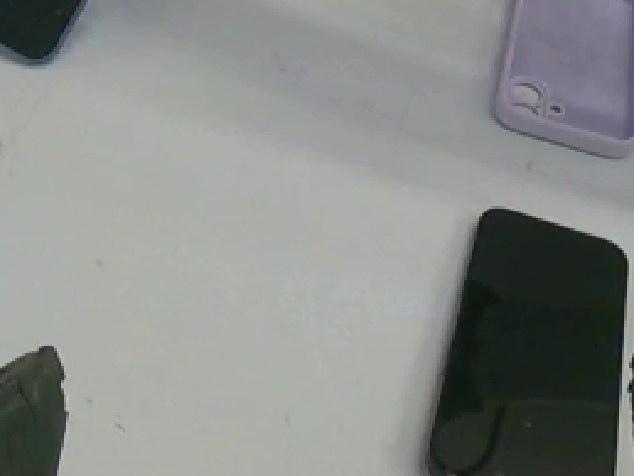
<question>Camera-to-pixel x=23, y=25 range? Use a full sentence.</question>
<answer>In this image, the depth of pixel x=23, y=25 is roughly 0.467 m.</answer>
<question>Which is further off, pixel x=146, y=290 or pixel x=332, y=69? Use a full sentence.</question>
<answer>Of the pair pixel x=146, y=290 and pixel x=332, y=69, the one farther out is pixel x=332, y=69.</answer>
<question>If I'm looking through this camera, how far away is pixel x=482, y=57? Use a full sentence.</question>
<answer>Pixel x=482, y=57 is at a depth of 0.527 m.</answer>
<question>Give me the range from the camera to pixel x=151, y=79. Use a full sentence.</question>
<answer>Pixel x=151, y=79 appears at a camera distance of 0.479 m.</answer>
<question>I want to know how far pixel x=551, y=128 is from the camera. Use a full sentence.</question>
<answer>From the viewpoint of this photo, pixel x=551, y=128 is 0.484 m away.</answer>
<question>What is the Euclidean distance between pixel x=151, y=79 and pixel x=222, y=352? Use a full sentence.</question>
<answer>Pixel x=151, y=79 and pixel x=222, y=352 are 0.164 m apart.</answer>
